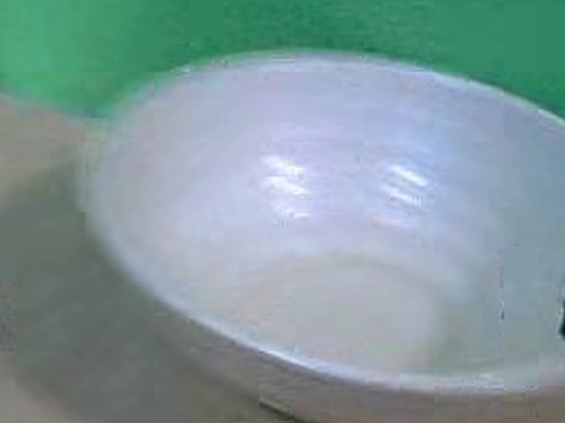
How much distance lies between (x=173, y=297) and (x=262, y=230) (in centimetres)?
8.6

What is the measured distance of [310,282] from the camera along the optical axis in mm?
294

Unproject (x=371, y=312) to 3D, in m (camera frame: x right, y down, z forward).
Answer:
(0.029, 0.034, 0.290)

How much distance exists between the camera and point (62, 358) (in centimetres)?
27.7

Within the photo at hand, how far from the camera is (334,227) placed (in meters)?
0.30

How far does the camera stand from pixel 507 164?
0.969 ft

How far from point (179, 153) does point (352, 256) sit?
0.227 ft

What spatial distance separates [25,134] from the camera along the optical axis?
0.40 meters

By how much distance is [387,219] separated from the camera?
12.04 inches

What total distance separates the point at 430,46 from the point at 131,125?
4.32 inches

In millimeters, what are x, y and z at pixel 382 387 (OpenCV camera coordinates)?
(23, 40, 202)

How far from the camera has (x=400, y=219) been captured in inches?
12.02

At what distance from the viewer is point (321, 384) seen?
206 millimetres

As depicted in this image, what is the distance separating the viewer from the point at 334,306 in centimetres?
29.1

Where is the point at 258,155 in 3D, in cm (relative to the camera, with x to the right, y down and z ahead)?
(-0.8, -1.8, 29.9)
